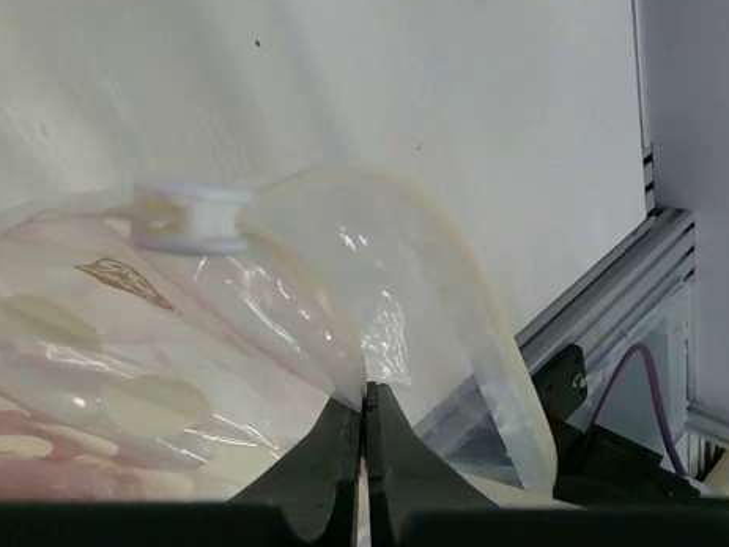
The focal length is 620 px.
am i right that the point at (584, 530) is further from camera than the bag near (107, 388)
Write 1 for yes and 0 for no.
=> 0
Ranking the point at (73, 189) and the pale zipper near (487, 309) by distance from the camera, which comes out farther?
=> The pale zipper near (487, 309)
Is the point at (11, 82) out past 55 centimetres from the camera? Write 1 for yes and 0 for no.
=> 0
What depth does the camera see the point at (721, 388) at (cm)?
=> 71.6 centimetres
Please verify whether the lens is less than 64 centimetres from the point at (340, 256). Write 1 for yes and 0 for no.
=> 1
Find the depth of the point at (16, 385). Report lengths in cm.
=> 27.3 centimetres
